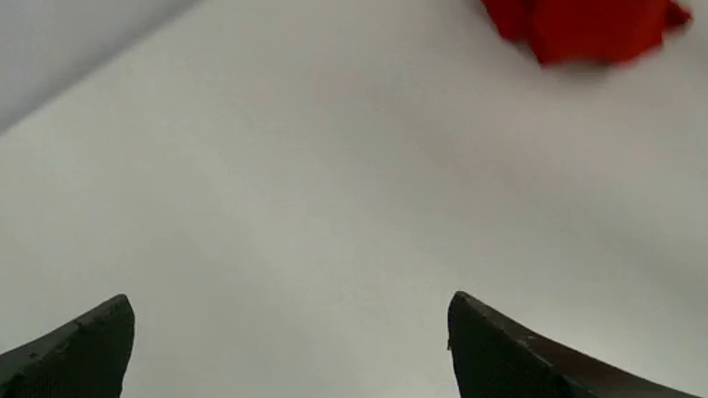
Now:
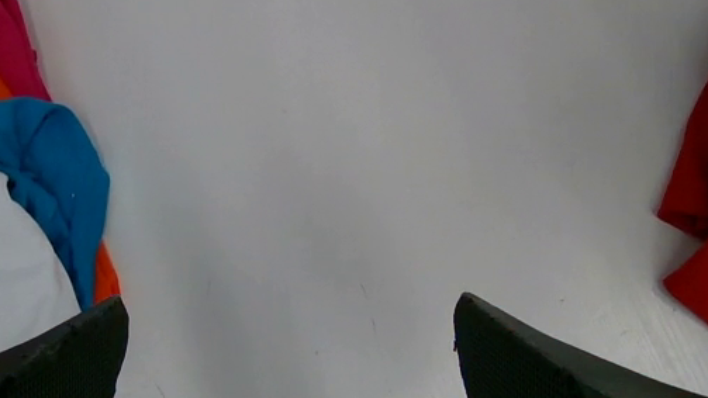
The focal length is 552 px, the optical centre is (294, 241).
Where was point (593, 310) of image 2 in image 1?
[410, 379]
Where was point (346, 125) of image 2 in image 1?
[187, 280]
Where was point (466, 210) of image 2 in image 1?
[296, 325]
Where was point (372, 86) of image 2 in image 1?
[200, 244]
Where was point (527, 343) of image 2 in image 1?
on the gripper
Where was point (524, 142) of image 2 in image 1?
[326, 261]
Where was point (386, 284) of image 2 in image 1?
out of view
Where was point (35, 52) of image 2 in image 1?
out of view
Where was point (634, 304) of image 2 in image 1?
[437, 365]
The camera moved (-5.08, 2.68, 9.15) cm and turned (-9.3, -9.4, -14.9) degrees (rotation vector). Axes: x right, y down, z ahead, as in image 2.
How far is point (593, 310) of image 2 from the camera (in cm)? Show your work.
Same point in image 1: (410, 379)
Lens distortion: small
Without the rotation = (410, 379) rotated by (9.3, 9.4, 14.9) degrees = (473, 328)
Shift in x = 473 − 593 = -120 px
Pixels from centre = 473 − 294 = 179 px
Depth = (focal length × move right − pixels from centre × move ahead) ÷ shift = (552 × (-5.08) − 179 × 9.15) ÷ (-120) = (-2804.16 − 1637.85) ÷ (-120) = -4442.01 ÷ (-120) = 37.0 cm
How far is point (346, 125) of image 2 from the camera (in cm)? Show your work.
Same point in image 1: (187, 280)
Lens distortion: small
Without the rotation = (187, 280) rotated by (9.3, 9.4, 14.9) degrees = (283, 174)
Shift in x = 283 − 346 = -63 px
Pixels from centre = 283 − 294 = -11 px
Depth = (focal length × move right − pixels from centre × move ahead) ÷ shift = (552 × (-5.08) − (-11) × 9.15) ÷ (-63) = (-2804.16 − (-100.65)) ÷ (-63) = -2703.51 ÷ (-63) = 42.9 cm
